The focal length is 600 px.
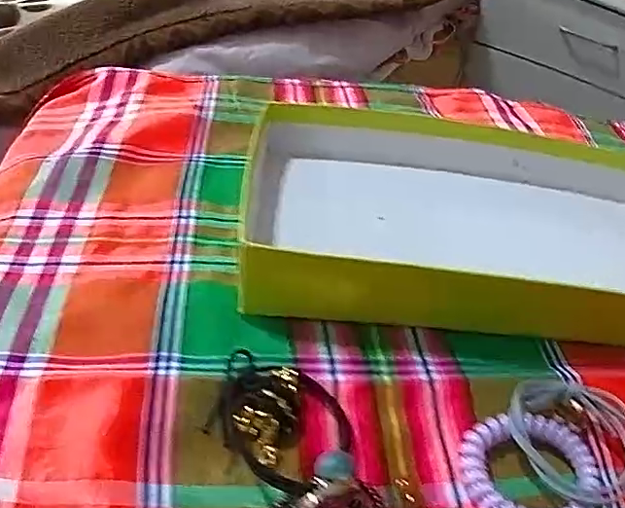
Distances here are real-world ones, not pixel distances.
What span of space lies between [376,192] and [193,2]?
432 millimetres

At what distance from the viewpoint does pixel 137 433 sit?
18.7 centimetres

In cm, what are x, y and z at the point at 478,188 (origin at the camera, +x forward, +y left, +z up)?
(34.8, -9.8, 4.1)

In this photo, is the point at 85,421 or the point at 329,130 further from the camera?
the point at 329,130

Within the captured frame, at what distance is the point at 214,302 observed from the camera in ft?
0.808

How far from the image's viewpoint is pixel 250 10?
64.3cm

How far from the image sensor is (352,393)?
0.212 meters

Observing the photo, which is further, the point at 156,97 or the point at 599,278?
the point at 156,97

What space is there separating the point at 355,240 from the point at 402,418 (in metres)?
0.105

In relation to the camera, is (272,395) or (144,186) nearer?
(272,395)

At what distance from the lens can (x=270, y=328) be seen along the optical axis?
23.8cm

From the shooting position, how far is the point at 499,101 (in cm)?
46.2

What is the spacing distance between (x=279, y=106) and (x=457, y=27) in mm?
804

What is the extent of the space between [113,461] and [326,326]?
0.337ft

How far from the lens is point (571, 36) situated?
898 mm

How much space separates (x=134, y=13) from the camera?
22.89 inches

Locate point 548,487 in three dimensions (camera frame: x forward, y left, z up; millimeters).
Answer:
(187, -84, -79)

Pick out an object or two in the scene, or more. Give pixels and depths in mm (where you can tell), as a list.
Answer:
- empty yellow-green box (506, 290): 232 mm
- purple coil band (528, 480)
- white nightstand (596, 42): 879 mm
- dark corded charm bracelet (269, 417)
